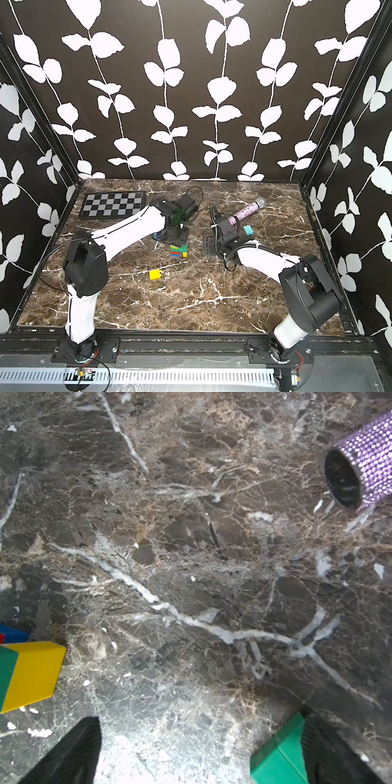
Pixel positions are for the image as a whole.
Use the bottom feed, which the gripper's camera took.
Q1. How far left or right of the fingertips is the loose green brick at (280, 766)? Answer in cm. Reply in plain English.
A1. Taken left-right from the claw, the loose green brick at (280, 766) is located 4.1 centimetres to the right.

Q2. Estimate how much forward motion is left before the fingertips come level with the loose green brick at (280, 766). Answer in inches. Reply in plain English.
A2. Depth-wise, along the approach, the loose green brick at (280, 766) lies in front of the fingers by 0.6 inches.

